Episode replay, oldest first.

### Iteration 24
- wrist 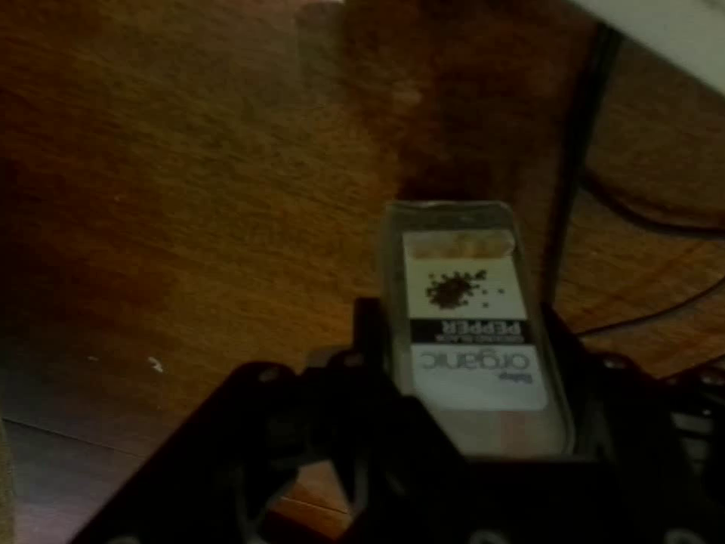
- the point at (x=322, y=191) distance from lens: 7.5 inches.
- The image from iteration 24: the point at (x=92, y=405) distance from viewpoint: 11.2 inches.

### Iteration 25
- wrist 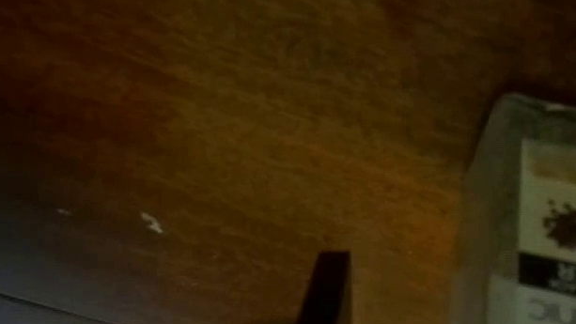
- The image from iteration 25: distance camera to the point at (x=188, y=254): 10.1 inches.

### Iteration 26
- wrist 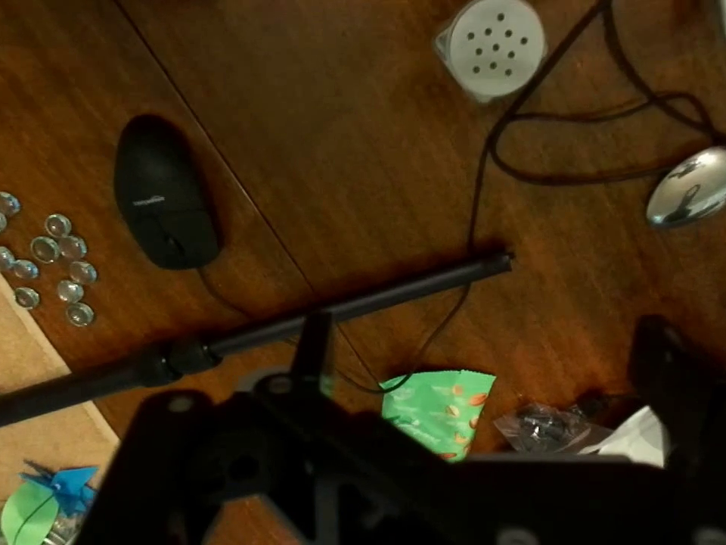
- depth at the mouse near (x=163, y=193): 14.5 inches.
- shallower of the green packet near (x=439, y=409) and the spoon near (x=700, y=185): The spoon.
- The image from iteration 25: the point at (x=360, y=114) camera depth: 7.3 inches.
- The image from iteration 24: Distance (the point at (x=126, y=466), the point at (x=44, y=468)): 2.2 inches.
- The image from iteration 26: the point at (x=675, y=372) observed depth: 5.3 inches.
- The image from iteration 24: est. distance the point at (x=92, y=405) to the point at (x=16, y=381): 1.5 inches.
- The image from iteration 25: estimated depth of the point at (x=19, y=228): 10.5 inches.
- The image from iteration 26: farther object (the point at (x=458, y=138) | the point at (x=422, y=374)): The point at (x=422, y=374).
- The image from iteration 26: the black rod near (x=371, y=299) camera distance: 15.1 inches.
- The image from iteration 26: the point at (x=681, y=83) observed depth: 12.7 inches.
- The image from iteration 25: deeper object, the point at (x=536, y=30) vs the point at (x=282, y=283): The point at (x=282, y=283).
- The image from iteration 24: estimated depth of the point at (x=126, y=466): 12.6 inches.
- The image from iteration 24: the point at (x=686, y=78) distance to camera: 6.2 inches.
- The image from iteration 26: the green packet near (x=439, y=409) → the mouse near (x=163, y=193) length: 9.9 inches.
